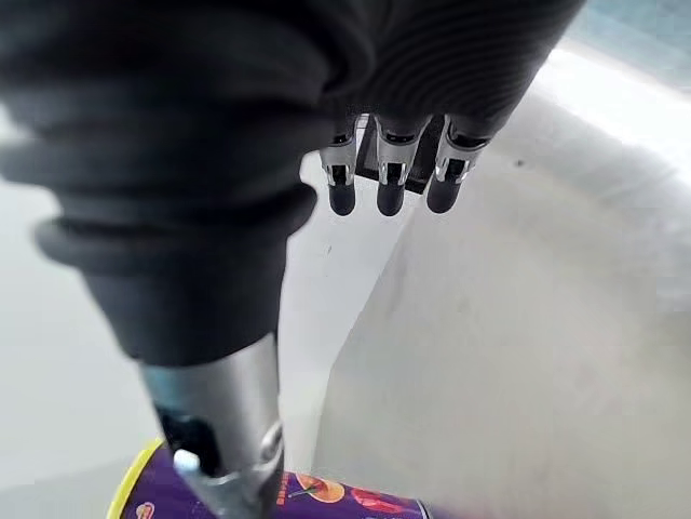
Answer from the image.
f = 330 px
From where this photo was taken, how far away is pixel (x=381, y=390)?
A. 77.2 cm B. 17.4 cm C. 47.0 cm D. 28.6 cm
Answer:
C. 47.0 cm
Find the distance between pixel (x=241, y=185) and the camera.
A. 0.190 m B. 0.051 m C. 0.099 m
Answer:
B. 0.051 m
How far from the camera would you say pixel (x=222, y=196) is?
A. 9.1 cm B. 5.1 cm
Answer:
B. 5.1 cm
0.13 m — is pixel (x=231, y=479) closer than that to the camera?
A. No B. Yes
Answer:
B. Yes
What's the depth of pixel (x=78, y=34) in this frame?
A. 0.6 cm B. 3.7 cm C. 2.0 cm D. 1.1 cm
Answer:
B. 3.7 cm
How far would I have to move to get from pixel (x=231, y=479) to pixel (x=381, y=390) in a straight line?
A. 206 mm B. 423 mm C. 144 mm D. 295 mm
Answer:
B. 423 mm
